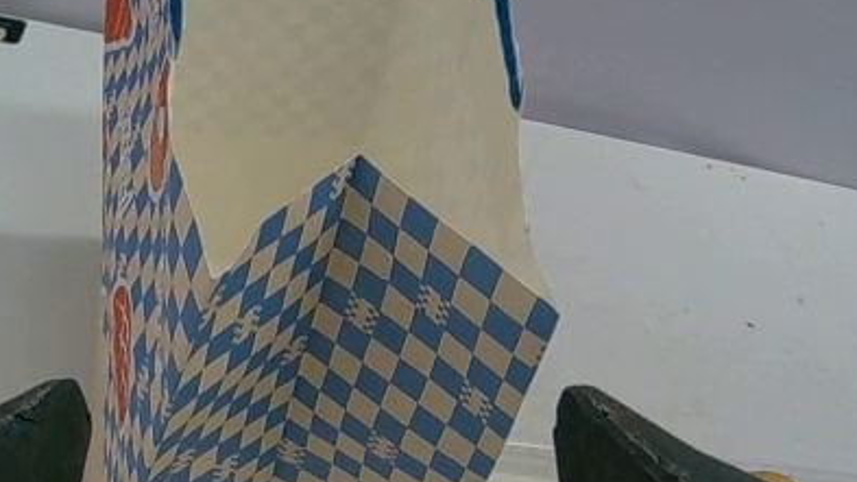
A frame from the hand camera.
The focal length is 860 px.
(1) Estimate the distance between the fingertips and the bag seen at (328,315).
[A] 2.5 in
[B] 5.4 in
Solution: B
